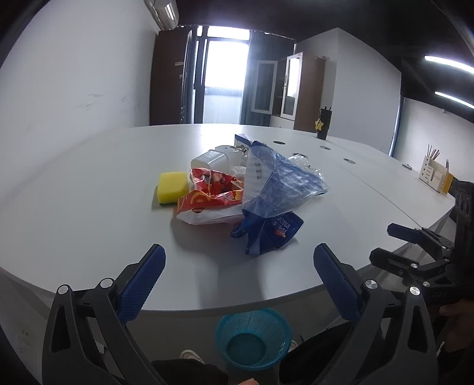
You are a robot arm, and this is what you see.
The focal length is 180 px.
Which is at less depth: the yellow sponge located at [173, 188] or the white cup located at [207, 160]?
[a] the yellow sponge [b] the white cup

a

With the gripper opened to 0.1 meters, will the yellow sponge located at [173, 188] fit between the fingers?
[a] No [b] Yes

b

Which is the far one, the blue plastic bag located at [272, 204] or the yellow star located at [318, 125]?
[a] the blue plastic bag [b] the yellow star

b

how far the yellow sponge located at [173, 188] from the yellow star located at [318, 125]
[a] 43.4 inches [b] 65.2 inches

a

